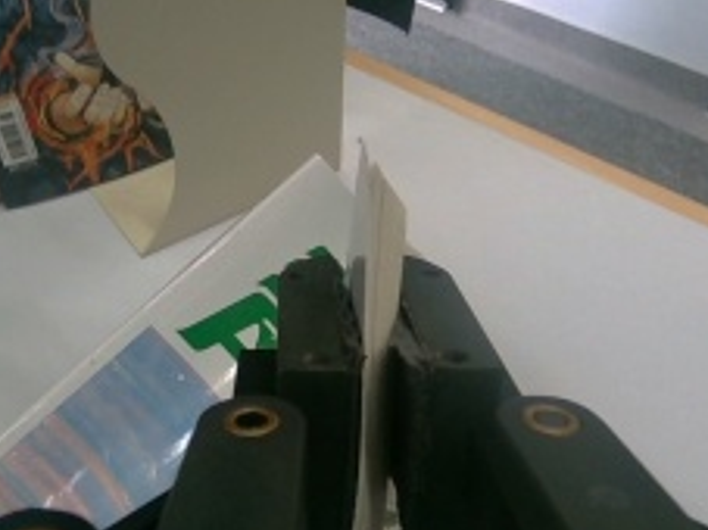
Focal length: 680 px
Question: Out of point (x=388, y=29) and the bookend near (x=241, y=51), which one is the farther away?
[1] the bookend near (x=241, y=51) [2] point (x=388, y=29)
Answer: [2] point (x=388, y=29)

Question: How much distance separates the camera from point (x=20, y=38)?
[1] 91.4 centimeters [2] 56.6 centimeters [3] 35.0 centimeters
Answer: [3] 35.0 centimeters

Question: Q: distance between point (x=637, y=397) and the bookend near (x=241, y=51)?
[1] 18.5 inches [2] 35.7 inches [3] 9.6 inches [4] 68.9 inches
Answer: [3] 9.6 inches

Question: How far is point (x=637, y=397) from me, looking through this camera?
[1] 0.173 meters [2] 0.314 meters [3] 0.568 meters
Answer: [2] 0.314 meters

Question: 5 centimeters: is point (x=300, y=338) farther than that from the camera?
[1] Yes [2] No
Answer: [1] Yes

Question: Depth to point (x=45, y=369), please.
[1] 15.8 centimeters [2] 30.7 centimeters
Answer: [2] 30.7 centimeters

